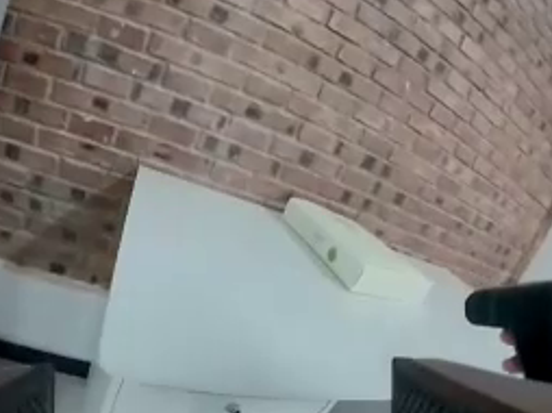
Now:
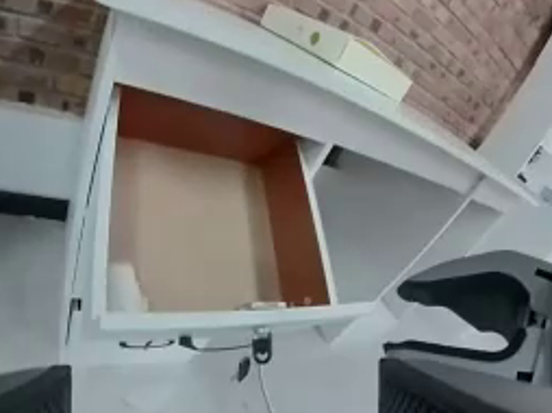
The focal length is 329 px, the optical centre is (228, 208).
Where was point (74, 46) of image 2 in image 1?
[104, 230]
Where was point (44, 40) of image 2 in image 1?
[76, 222]
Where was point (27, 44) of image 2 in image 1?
[59, 225]
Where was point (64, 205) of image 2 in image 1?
[85, 366]
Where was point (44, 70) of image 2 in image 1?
[75, 248]
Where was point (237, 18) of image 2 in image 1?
[259, 210]
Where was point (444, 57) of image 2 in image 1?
[471, 215]
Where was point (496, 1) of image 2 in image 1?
[522, 149]
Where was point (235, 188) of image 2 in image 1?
out of view
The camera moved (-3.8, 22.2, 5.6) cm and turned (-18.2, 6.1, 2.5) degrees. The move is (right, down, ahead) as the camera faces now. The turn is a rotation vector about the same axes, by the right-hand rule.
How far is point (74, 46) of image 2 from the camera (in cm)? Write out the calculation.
Match in image 1: (104, 230)
Lens distortion: too large to triangulate
Estimated depth ~ 75.0 cm
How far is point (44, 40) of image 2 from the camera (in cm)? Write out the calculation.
Match in image 1: (76, 222)
Lens distortion: too large to triangulate
Estimated depth ~ 71.3 cm
